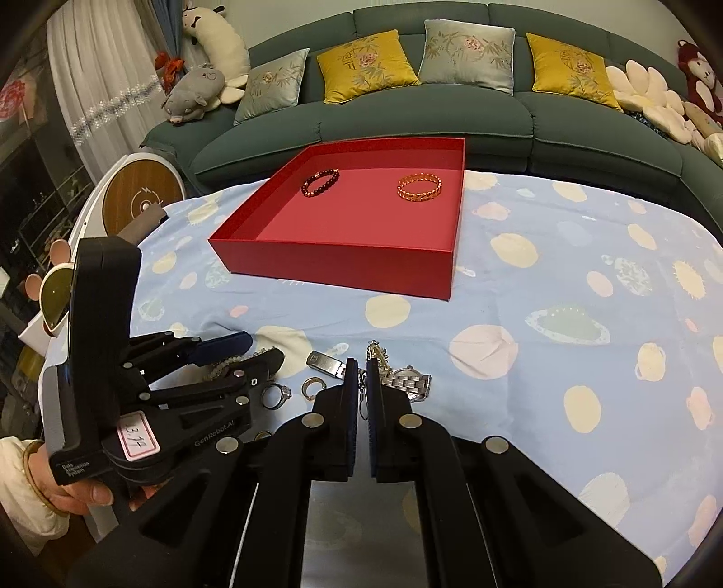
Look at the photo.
For this photo, is point (288,140) or point (171,198) closer to the camera?

Point (288,140)

How far is point (440,328) away from point (384,353)? A rough figure will do.

0.04 meters

What distance is point (293,218) from the camera at? A rough figure will do.

0.34 meters

what is distance of point (440,328) to the camera
A rough figure will do.

0.19 meters

Give me the range from the camera to point (563,380). A rough figure will do.

0.14 meters

How far is point (384,353) from me, looking through this camera? A rough figure will do.

0.18 meters

If I'm looking through this camera, how far away is point (377,316)? A rough figure will do.

0.21 meters

